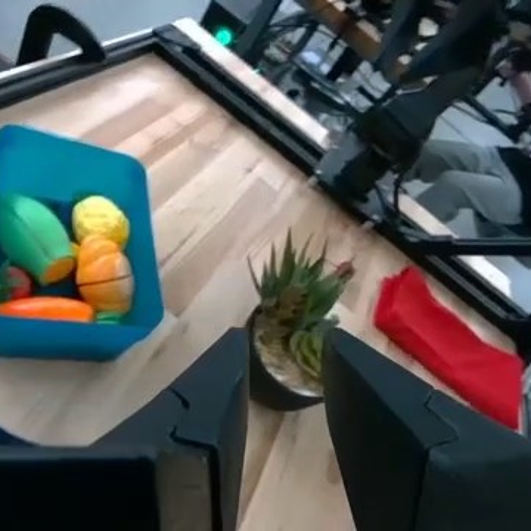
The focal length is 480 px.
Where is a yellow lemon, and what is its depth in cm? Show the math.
Location: (101, 220)
Opposite edges: (72, 217), (129, 223)
Size in pixels = √((129 − 72)² + (223 − 217)²) = 57 px
Real size ≈ 4.8 cm
Distance from the camera = focal length × real size / size in pixels = 480 × 4.8 / 57 = 40.4 cm
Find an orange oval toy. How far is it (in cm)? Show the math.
Location: (103, 270)
Opposite edges: (105, 239), (105, 310)
Size in pixels = 310 − 239 = 71 px
Real size ≈ 5.6 cm
Distance from the camera = focal length × real size / size in pixels = 480 × 5.6 / 71 = 37.9 cm
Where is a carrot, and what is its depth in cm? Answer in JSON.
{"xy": [58, 309], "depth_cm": 34.5}
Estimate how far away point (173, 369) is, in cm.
41.0
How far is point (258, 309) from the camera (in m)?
0.424
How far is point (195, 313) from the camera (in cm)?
46.0
